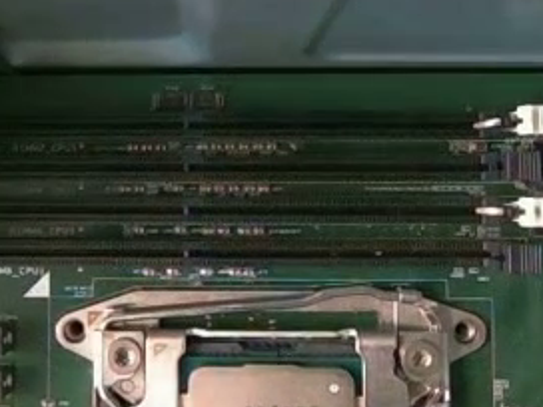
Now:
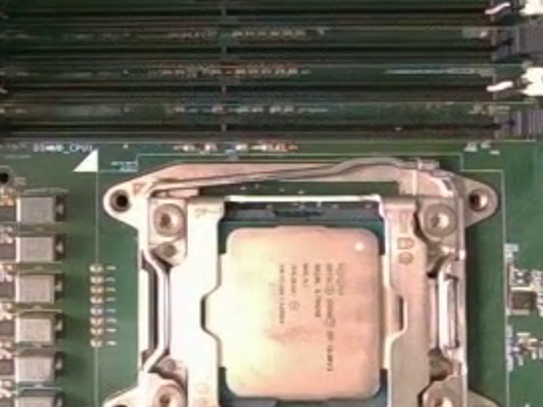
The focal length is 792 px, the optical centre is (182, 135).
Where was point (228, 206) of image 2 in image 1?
[191, 340]
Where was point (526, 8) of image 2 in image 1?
[518, 128]
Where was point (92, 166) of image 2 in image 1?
[44, 291]
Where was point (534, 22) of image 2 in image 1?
[526, 144]
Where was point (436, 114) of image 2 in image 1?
[419, 236]
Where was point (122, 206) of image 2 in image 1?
[76, 335]
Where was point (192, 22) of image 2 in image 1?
[153, 134]
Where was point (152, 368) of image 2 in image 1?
out of view
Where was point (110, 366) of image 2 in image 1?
out of view
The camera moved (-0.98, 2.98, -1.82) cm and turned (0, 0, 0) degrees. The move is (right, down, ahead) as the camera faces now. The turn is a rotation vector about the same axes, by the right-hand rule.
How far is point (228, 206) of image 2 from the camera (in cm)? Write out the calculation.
Same point in image 1: (191, 340)
Lens distortion: small
Corrected for the turn = (191, 340) rotated by (0, 0, 0) degrees = (191, 340)
Parallax in y = 340 - 206 = 134 px
Pixels from centre = 340 - 135 = 205 px
Depth = (focal length * move down - pixels from centre * move ahead) / parallax = (792 * 2.98 - 205 * (-1.82)) / 134 = (2360.16 - (-373.1)) / 134 = 2733.26 / 134 = 20.4 cm
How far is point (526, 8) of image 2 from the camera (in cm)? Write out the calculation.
Same point in image 1: (518, 128)
Lens distortion: small
Corrected for the turn = (518, 128) rotated by (0, 0, 0) degrees = (518, 128)
Parallax in y = 128 - 8 = 120 px
Pixels from centre = 128 - 135 = -7 px
Depth = (focal length * move down - pixels from centre * move ahead) / parallax = (792 * 2.98 - (-7) * (-1.82)) / 120 = (2360.16 - 12.74) / 120 = 2347.42 / 120 = 19.6 cm
